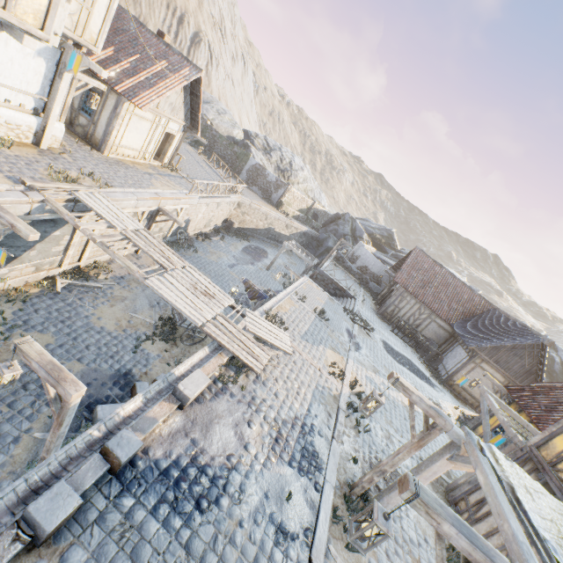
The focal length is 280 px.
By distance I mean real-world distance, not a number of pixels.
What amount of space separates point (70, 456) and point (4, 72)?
11.5 metres

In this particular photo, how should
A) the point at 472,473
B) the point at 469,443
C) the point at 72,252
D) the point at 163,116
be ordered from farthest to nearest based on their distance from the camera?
the point at 163,116 → the point at 72,252 → the point at 472,473 → the point at 469,443

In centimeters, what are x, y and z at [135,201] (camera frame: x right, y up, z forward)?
(-630, 346, 1210)

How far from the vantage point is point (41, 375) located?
15.8 ft

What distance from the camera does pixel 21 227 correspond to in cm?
684

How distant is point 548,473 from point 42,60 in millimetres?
19180

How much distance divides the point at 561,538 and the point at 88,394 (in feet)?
35.0

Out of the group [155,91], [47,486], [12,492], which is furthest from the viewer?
[155,91]

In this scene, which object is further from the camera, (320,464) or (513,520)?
(320,464)

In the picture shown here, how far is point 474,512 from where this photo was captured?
794 cm

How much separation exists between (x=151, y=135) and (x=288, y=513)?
18267 mm

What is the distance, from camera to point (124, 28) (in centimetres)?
1420

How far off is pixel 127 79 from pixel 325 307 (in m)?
15.1

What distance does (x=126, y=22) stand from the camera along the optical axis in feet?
47.0

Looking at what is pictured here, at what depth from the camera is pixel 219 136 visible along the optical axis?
33312 mm

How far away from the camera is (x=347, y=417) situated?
29.9 ft

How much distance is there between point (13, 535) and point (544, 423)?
52.6ft

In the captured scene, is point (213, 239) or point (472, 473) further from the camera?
point (213, 239)

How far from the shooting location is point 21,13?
5277 mm

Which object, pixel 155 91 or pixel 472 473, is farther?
pixel 155 91

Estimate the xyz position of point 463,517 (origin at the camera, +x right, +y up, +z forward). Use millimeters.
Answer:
(5248, -6824, 8133)

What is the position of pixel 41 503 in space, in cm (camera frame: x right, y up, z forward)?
(-280, -260, 329)

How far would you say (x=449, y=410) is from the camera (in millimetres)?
15422
